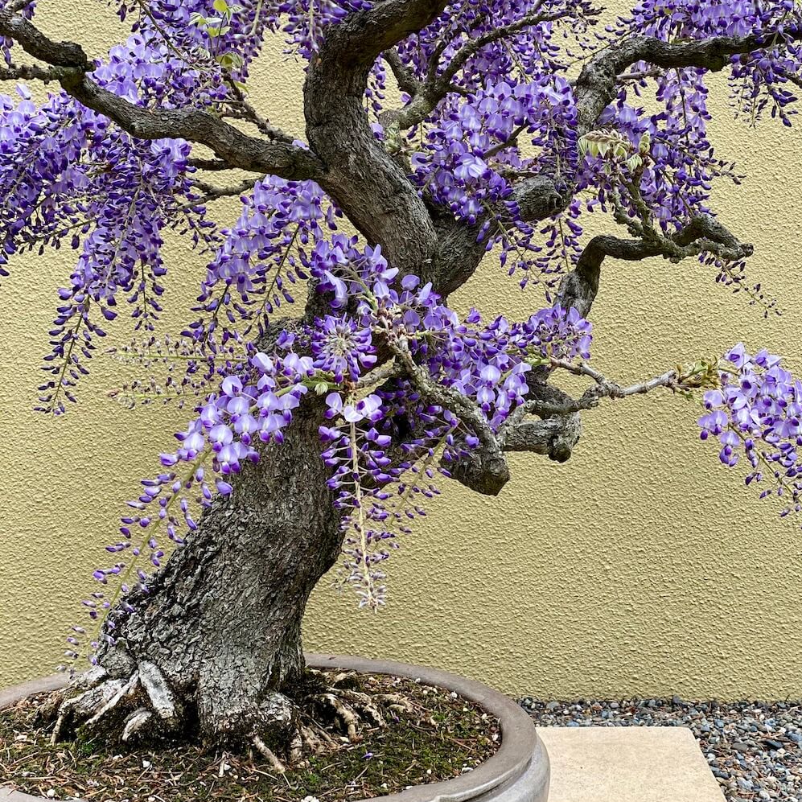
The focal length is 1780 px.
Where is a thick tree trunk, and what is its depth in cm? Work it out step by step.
Pixel: (236, 597)
Edge pixels: (168, 722), (320, 404)
Size in pixels = sqrt((320 - 168)^2 + (722 - 404)^2) = 352 px
Real size ≈ 33.9 cm
Distance from the camera = focal length * real size / size in pixels = 1780 * 33.9 / 352 = 171.4 cm
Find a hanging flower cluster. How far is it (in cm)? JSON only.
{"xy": [789, 453], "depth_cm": 156.9}
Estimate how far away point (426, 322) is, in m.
1.569
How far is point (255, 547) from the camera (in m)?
1.711
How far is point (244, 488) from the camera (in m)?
1.726
